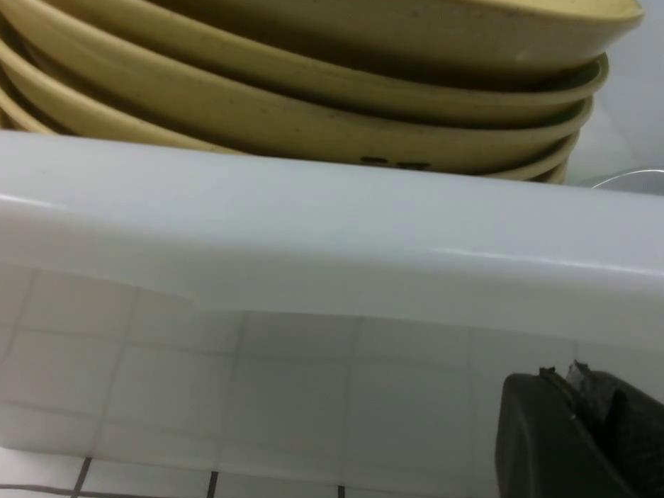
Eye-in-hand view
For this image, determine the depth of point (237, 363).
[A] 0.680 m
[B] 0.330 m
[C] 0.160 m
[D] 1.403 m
[C] 0.160 m
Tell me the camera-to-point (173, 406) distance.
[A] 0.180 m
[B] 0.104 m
[A] 0.180 m
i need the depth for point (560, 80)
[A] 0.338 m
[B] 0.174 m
[B] 0.174 m
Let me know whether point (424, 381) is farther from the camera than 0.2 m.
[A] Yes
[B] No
[B] No
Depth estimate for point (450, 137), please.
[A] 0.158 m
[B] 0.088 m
[A] 0.158 m
